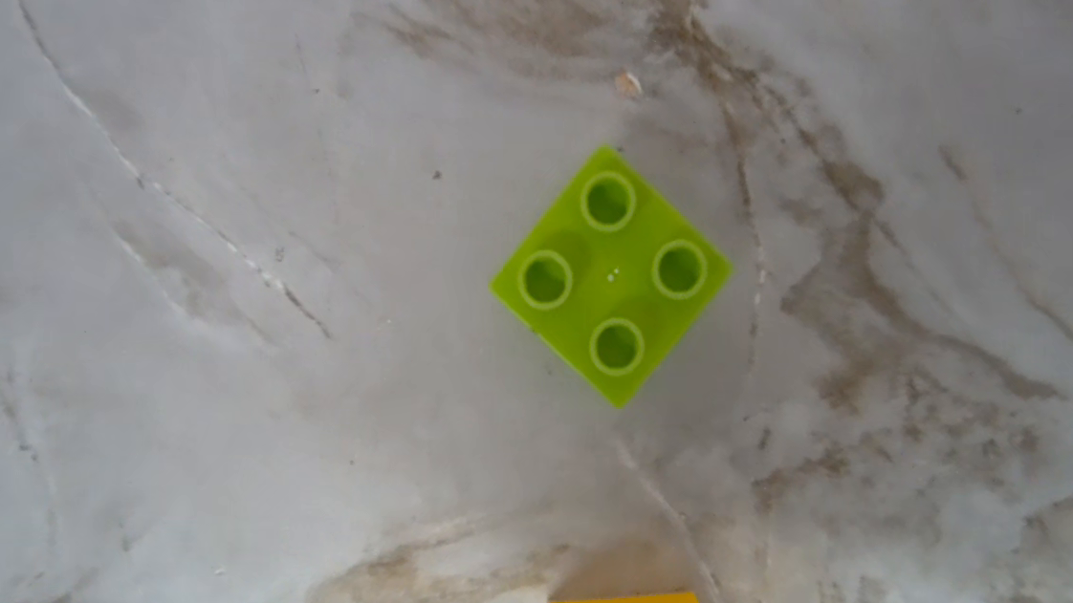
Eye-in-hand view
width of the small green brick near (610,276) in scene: 1.2 in
